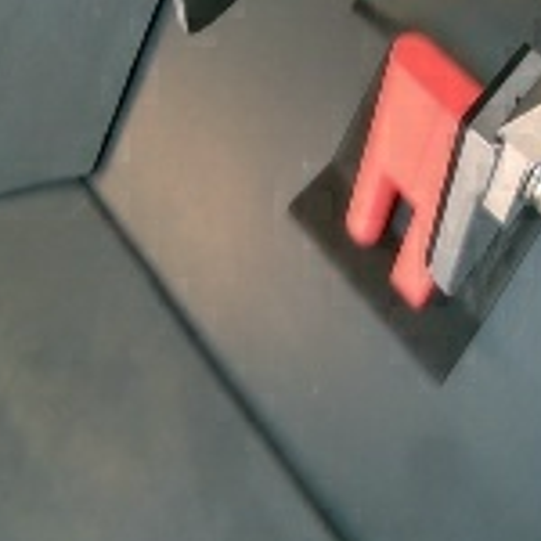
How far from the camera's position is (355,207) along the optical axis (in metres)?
0.326

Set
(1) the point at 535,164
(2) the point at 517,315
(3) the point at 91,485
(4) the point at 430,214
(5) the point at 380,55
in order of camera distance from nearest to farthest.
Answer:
(1) the point at 535,164 → (4) the point at 430,214 → (2) the point at 517,315 → (5) the point at 380,55 → (3) the point at 91,485

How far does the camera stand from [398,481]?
1.198ft

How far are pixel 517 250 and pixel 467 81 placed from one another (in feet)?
0.299

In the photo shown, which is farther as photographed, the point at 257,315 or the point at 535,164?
the point at 257,315

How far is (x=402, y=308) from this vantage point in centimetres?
32.2

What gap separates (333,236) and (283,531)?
155 millimetres

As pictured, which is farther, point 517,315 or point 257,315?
point 257,315

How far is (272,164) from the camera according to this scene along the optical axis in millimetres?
391

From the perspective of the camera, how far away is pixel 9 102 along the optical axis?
1.452 ft

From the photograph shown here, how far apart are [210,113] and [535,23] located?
22.3 cm

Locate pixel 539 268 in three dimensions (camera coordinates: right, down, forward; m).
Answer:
(0.151, -0.001, 0.310)

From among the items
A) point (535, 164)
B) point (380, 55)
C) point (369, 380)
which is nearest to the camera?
point (535, 164)

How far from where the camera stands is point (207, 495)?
0.390m

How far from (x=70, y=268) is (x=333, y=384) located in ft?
0.726

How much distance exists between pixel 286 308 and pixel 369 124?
0.113 meters

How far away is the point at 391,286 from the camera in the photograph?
0.327m

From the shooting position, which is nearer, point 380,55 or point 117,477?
point 380,55

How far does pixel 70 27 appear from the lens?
1.386 ft

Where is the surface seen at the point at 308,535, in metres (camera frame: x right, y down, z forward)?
(0.025, 0.131, 0.381)

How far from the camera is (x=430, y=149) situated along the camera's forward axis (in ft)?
0.861

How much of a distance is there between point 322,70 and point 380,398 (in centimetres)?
16.5

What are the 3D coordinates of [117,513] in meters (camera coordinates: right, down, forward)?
(-0.102, 0.121, 0.387)
